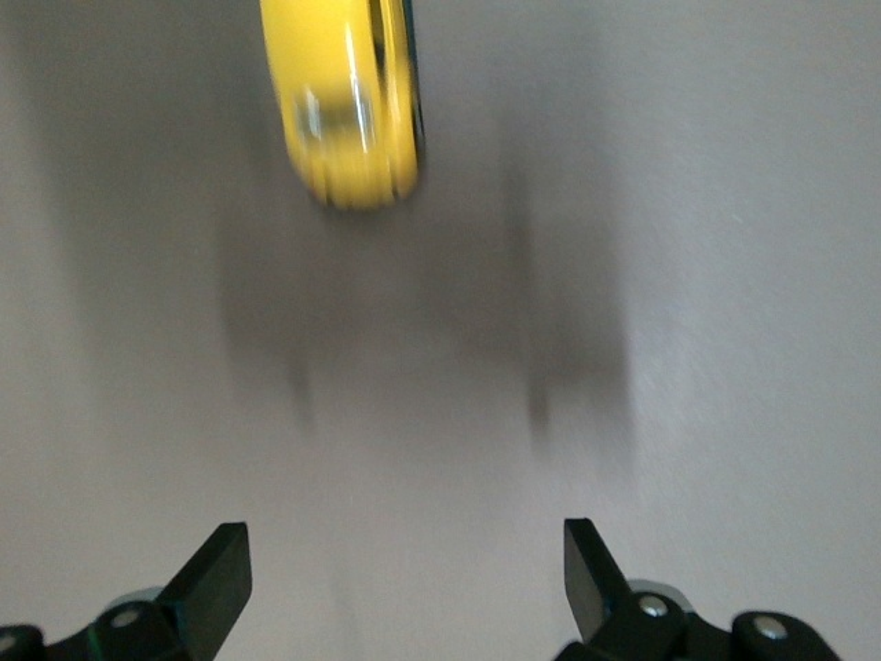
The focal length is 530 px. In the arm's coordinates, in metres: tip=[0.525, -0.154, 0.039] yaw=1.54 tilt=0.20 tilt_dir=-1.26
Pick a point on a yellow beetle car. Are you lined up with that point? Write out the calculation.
Yellow beetle car: pixel (340, 55)
Spot straight below the gripper: (436, 466)
Error right in the picture ≈ -0.020 m
Error up in the picture ≈ 0.140 m
Picture right, in the arm's axes = (cos(yaw), sin(yaw)) = (cos(1.54), sin(1.54)) = (0.031, 1.000)
Picture up, in the arm's axes = (-sin(yaw), cos(yaw)) = (-1.000, 0.031)
Move = error right × picture right + error up × picture up = -0.020 × (0.031, 1.000) + 0.140 × (-1.000, 0.031) = (-0.141, -0.016) m
Target = tip + move = (0.525, -0.154) + (-0.141, -0.016) = (0.384, -0.170) m
Length of the move = √((-0.141)² + (-0.016)²) = 0.142 m
Lined up (within 0.02 m)? 0.142 ≥ 0.02, so no
